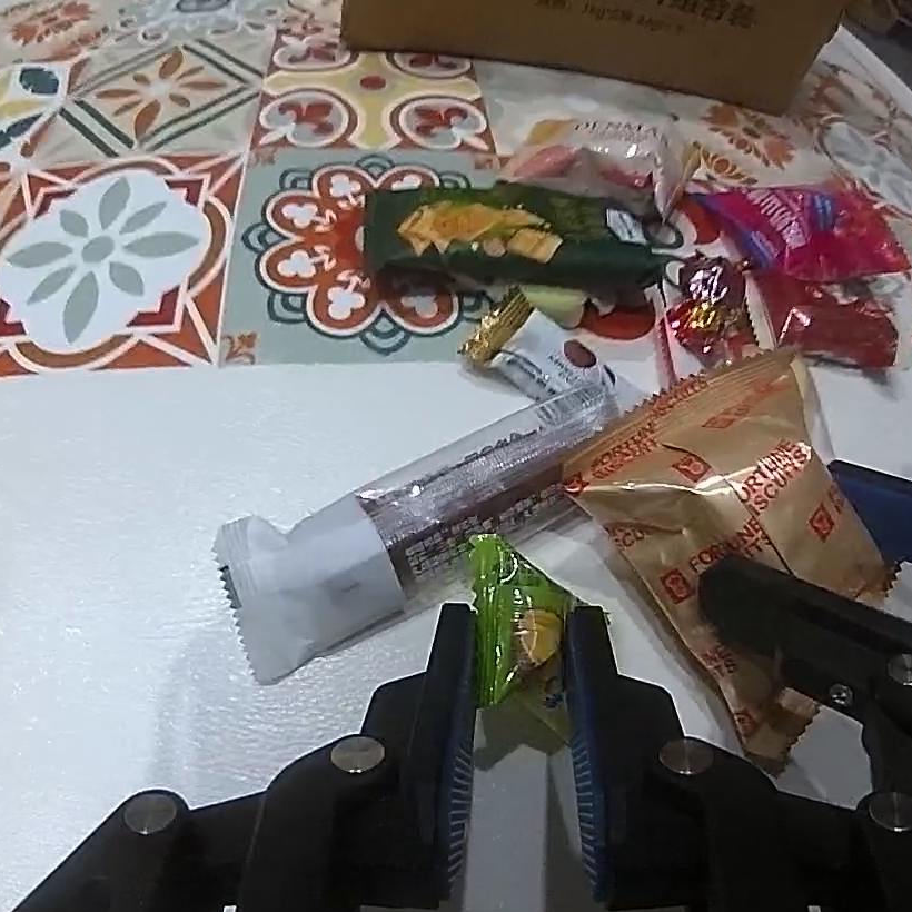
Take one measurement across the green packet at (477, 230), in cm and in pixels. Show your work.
Real size ~ 8.4 cm
Edge pixels: (364, 220), (647, 246)
Size in pixels = sqrt((647 - 364)**2 + (246 - 220)**2) = 284 px
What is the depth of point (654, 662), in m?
0.15
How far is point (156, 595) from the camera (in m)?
0.13
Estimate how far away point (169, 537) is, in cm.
14.1
